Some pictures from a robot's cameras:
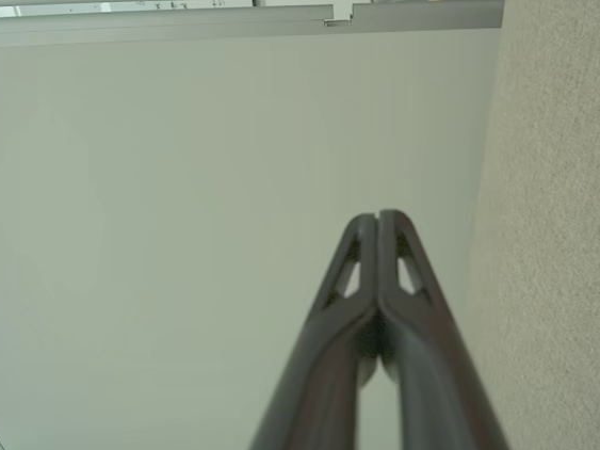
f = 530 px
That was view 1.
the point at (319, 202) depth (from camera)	827 mm
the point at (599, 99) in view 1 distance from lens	219 mm
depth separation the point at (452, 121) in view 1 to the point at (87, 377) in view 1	335 mm
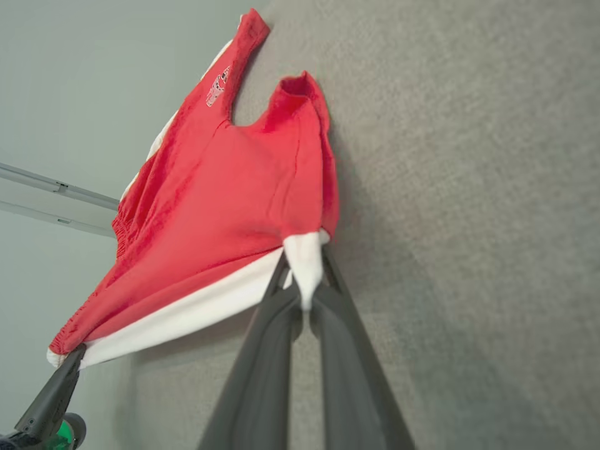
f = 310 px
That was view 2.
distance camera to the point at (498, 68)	103 mm
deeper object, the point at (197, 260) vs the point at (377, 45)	the point at (197, 260)
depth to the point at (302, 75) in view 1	706 mm
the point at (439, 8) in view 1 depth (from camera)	649 mm
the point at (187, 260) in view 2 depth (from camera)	199 mm
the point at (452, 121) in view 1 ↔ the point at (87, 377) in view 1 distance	831 mm
